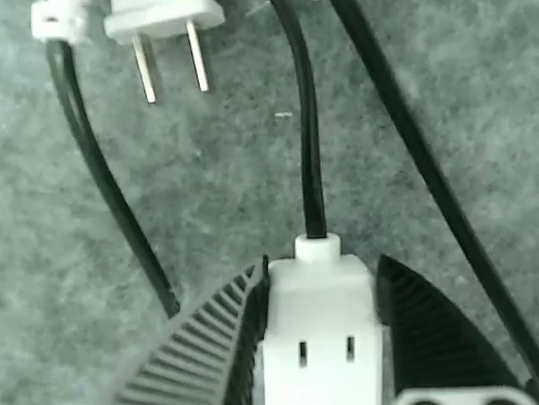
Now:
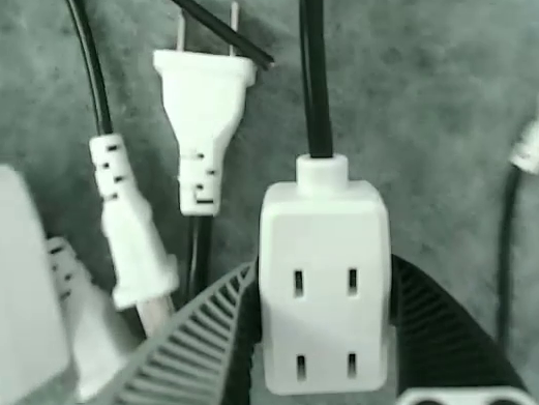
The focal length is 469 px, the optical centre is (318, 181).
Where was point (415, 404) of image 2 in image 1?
on the gripper
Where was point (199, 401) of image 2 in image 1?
on the gripper
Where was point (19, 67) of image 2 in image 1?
out of view
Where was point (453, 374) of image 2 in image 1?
on the gripper
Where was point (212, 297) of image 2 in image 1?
on the gripper
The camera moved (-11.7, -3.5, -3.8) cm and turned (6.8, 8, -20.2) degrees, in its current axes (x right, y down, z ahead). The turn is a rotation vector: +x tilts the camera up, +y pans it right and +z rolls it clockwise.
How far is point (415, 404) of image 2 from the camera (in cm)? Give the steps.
Match in image 1: it moves with the camera, so can't triangulate
Depth by eye ≈ 7.3 cm
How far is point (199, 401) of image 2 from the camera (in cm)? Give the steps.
Match in image 1: it moves with the camera, so can't triangulate
Depth by eye ≈ 7.5 cm
